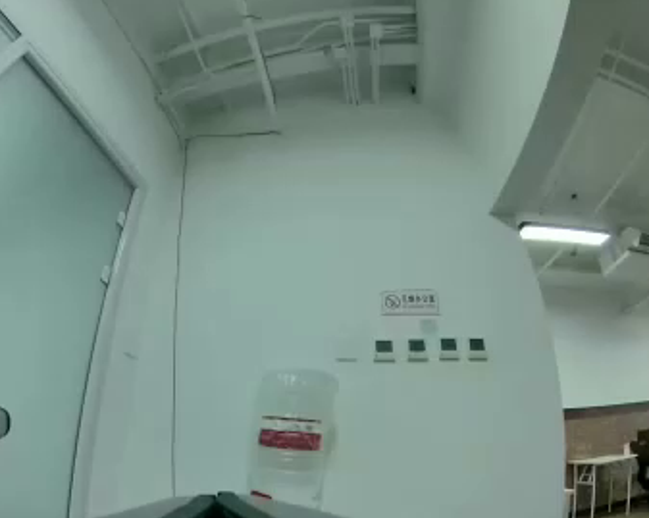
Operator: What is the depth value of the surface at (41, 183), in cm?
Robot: Depth: 82.7 cm.
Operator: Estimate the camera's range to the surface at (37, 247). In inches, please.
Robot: About 30.0 in.
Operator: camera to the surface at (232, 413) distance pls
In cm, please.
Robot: Maybe 106.1 cm.
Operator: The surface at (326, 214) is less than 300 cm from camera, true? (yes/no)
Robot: Yes
